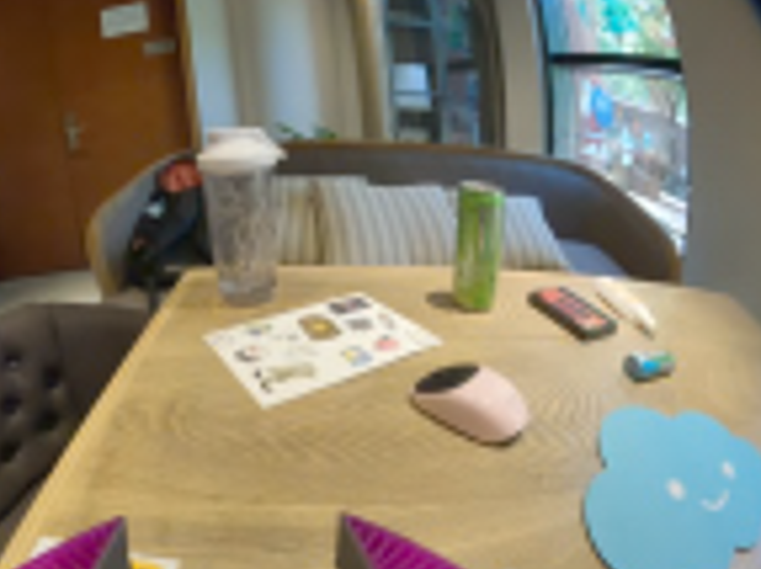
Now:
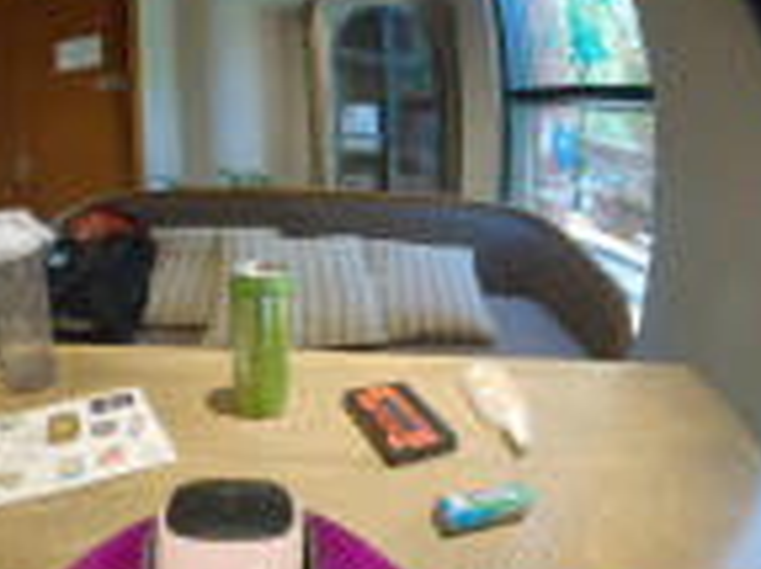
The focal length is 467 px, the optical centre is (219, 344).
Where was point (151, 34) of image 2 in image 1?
out of view
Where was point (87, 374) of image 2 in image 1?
[301, 287]
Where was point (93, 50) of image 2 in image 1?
[138, 16]
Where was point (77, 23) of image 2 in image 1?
out of view
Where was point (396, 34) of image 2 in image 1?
[439, 0]
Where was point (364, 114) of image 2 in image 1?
[414, 73]
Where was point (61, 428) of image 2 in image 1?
[316, 327]
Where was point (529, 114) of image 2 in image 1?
[568, 76]
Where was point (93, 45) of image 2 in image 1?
[138, 11]
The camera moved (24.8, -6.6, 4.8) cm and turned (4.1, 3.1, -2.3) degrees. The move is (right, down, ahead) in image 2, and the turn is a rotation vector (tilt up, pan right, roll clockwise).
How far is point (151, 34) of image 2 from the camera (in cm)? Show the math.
Same point in image 1: out of view, so can't triangulate
Estimated depth ≈ 243.8 cm
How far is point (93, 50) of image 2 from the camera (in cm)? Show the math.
Same point in image 1: (138, 16)
Lens distortion: too large to triangulate
Estimated depth ≈ 255.6 cm
